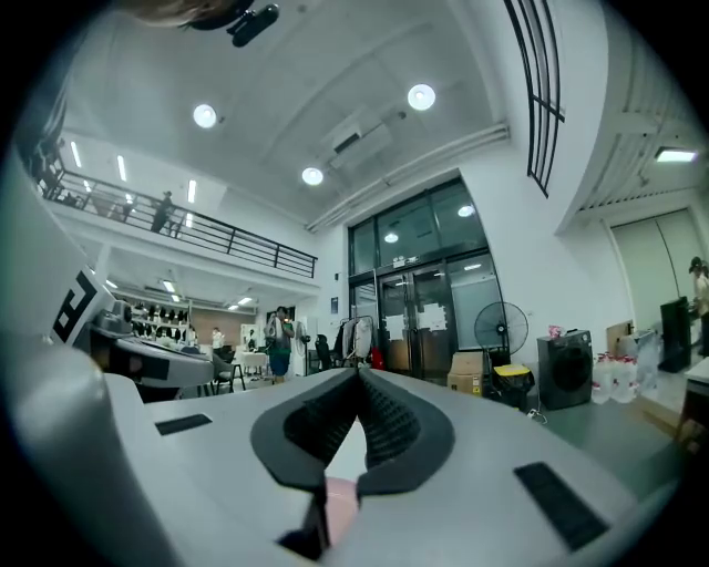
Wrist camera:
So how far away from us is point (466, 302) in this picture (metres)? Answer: 3.1 m
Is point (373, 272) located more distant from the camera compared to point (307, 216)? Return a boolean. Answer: False
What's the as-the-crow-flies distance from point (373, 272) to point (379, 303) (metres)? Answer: 0.9 m
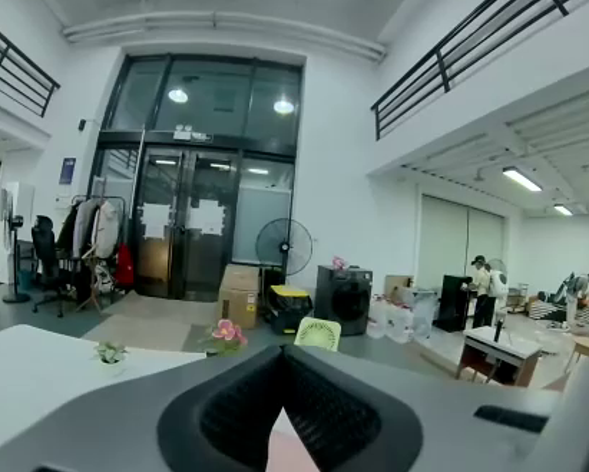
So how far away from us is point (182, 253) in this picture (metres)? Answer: 3.5 m
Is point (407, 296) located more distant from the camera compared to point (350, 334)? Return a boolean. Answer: True
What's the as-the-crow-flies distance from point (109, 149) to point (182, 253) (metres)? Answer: 2.6 m
